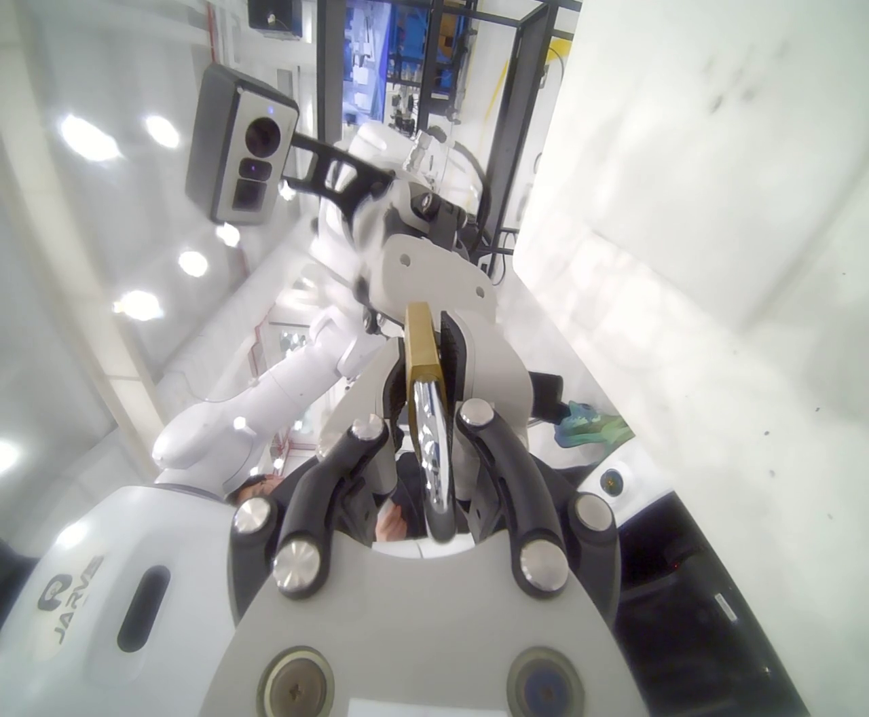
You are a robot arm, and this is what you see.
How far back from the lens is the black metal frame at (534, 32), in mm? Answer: 1035mm.
